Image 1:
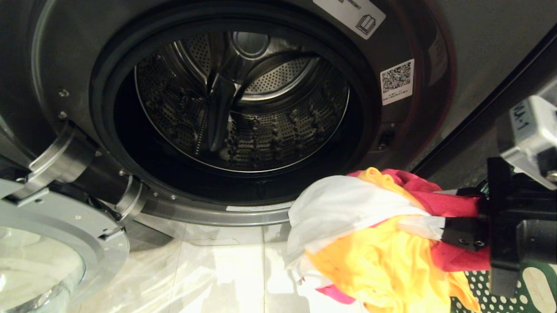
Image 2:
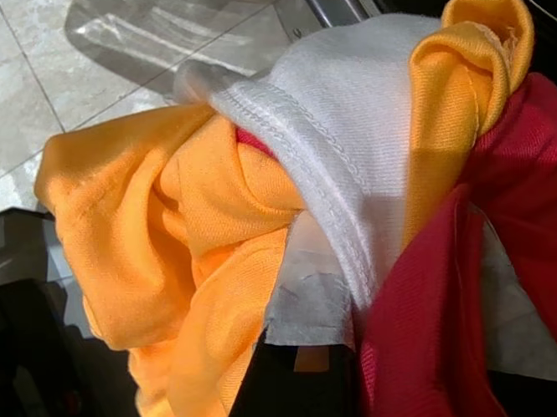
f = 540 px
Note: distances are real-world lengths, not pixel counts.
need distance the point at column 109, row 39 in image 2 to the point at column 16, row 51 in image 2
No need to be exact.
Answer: 167 mm
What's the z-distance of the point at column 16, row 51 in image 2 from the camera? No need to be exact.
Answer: 995 mm
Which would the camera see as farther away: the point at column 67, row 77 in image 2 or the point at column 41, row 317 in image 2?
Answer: The point at column 67, row 77 in image 2
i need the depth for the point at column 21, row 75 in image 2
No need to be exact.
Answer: 979 mm
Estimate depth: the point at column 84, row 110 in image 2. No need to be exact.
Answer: 936 mm
